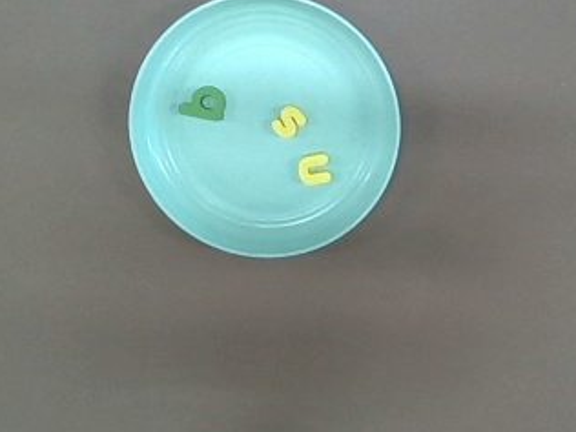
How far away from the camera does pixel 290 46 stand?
1.717 ft

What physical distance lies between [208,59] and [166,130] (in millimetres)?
63

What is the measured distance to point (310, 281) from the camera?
23.10 inches

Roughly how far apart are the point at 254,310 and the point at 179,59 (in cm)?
21.4

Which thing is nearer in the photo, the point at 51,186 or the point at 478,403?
the point at 51,186

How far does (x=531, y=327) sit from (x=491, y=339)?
3.6 cm

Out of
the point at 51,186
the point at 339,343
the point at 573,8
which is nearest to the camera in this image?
the point at 573,8

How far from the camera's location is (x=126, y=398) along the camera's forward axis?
2.048ft

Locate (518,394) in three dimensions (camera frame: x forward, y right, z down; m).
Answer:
(0.616, 0.206, 0.160)

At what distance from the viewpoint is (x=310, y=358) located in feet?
1.998

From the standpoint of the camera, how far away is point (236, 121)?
542 millimetres

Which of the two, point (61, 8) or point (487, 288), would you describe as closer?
point (61, 8)

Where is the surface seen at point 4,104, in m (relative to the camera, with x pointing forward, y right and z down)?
(0.547, -0.212, -0.084)

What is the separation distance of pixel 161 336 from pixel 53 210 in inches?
5.33

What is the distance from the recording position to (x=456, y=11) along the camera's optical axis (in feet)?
1.690

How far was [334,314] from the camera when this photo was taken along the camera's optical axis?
0.595m

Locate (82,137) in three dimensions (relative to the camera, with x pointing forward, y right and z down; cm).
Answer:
(55.4, -15.6, -6.0)

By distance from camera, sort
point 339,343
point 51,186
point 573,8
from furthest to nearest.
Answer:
point 339,343 → point 51,186 → point 573,8

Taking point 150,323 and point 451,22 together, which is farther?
point 150,323

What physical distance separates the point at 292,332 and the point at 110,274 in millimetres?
157

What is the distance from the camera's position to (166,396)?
623mm

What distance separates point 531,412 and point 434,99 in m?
0.301

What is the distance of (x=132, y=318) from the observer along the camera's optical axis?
0.600 m
